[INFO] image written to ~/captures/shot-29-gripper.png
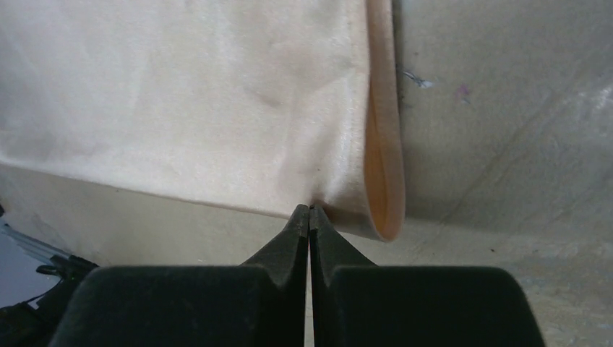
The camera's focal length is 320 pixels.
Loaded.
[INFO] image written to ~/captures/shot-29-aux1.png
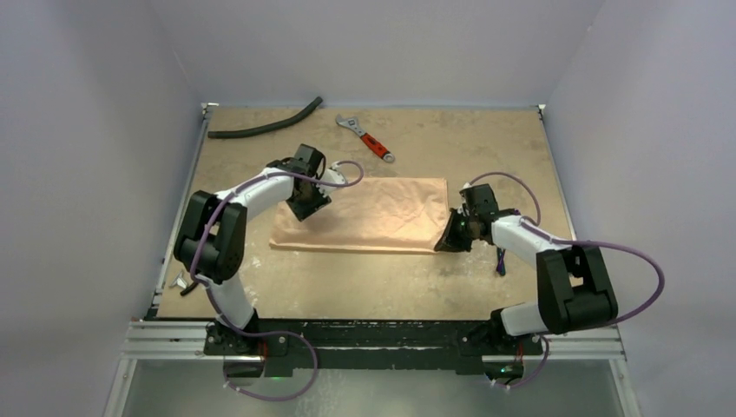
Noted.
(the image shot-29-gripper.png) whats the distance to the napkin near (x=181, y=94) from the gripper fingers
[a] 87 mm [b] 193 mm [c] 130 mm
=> a
